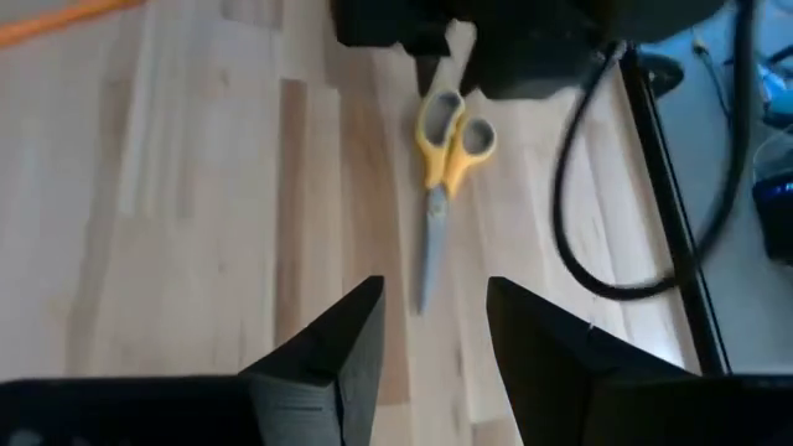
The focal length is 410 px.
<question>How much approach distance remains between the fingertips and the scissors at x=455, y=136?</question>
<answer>approx. 25.3 centimetres</answer>
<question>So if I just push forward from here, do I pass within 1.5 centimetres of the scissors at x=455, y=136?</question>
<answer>no</answer>
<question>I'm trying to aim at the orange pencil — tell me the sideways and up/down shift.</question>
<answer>left by 22.9 centimetres and up by 7.8 centimetres</answer>
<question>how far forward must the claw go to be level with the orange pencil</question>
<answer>approx. 15.4 centimetres</answer>
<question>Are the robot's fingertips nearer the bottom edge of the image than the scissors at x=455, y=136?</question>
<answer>yes</answer>
